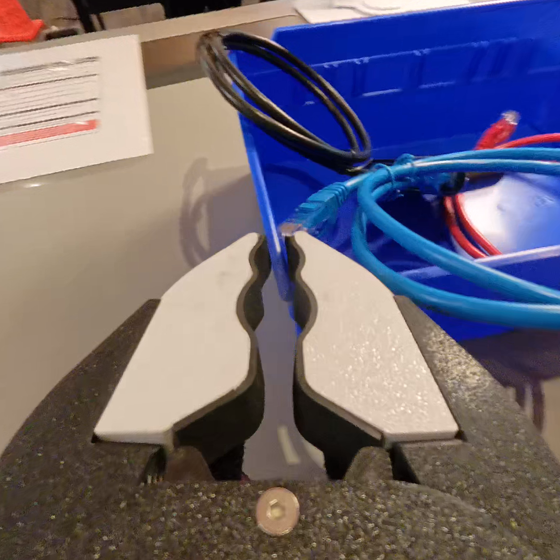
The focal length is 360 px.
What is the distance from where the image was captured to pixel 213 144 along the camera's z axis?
0.34 m

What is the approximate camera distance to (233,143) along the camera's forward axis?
33.6cm

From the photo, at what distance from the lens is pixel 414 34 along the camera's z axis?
24.2 cm

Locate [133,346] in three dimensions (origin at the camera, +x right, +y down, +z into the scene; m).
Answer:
(-0.033, 0.014, 0.081)

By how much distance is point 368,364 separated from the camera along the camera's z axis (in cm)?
7.7

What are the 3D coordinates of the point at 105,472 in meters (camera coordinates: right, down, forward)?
(-0.028, 0.030, 0.059)

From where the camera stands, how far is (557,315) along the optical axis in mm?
107

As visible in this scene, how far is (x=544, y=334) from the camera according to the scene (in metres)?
0.22

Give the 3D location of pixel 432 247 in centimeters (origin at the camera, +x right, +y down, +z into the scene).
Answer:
(5.5, -1.2, 13.1)

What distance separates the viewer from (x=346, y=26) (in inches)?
9.19

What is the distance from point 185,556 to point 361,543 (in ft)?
0.07

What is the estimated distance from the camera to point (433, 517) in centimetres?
5.0

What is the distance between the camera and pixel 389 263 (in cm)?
23.2
